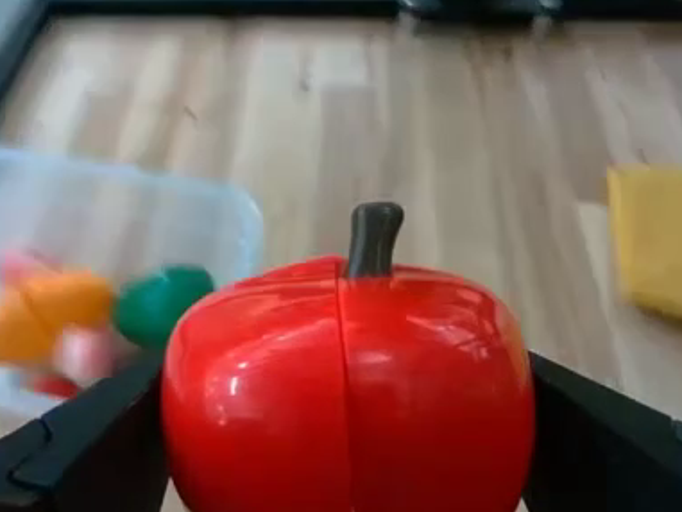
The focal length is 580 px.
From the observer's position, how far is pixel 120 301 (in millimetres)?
285

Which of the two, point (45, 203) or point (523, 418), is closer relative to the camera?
point (523, 418)

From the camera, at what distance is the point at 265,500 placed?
71 mm

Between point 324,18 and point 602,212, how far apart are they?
0.280 meters

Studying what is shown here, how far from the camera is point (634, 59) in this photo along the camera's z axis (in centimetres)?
47.2

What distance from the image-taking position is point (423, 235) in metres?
0.362

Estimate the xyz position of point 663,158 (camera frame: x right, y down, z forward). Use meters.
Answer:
(0.215, -0.065, 0.406)

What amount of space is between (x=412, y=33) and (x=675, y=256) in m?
0.273

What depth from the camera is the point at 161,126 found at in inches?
16.34

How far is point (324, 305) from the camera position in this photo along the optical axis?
0.255 ft

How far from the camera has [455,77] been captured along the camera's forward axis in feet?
1.501

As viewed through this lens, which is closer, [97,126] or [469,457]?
[469,457]

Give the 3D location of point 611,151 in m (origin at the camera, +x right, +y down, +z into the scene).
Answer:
(0.182, -0.071, 0.410)

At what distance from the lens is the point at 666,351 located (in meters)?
0.318

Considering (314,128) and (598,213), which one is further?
(314,128)

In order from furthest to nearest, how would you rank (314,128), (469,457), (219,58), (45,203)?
(219,58) → (314,128) → (45,203) → (469,457)

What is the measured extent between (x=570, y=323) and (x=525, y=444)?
26.8cm

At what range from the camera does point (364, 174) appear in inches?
15.47

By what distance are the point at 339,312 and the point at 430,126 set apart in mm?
366

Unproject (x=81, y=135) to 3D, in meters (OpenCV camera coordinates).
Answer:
(-0.188, -0.088, 0.408)

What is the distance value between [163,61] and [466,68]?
240 mm

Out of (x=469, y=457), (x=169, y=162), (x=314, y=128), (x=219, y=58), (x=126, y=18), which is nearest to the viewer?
(x=469, y=457)

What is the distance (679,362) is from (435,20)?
320 millimetres
